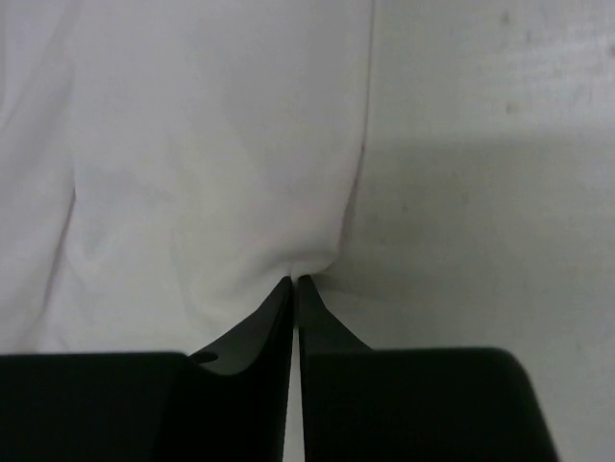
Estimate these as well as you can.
is pixel (85, 55) nearer to camera compared to pixel (550, 421)
Write 1 for yes and 0 for no.
=> 0
Does pixel (336, 130) appear closer to the camera than pixel (267, 333) in this picture? Write 1 for yes and 0 for no.
=> 0
please estimate depth for pixel (116, 173)
=> roughly 18.3cm
Depth estimate for pixel (116, 97), please.
=> roughly 17.8cm
Pixel (85, 55) to pixel (336, 130), how far?
=> roughly 14.1cm
Camera-to-pixel (332, 306) range?
=> roughly 14.7cm
In three-dimensional space, how far apart are pixel (332, 306) and pixel (550, 421)?
=> roughly 7.9cm
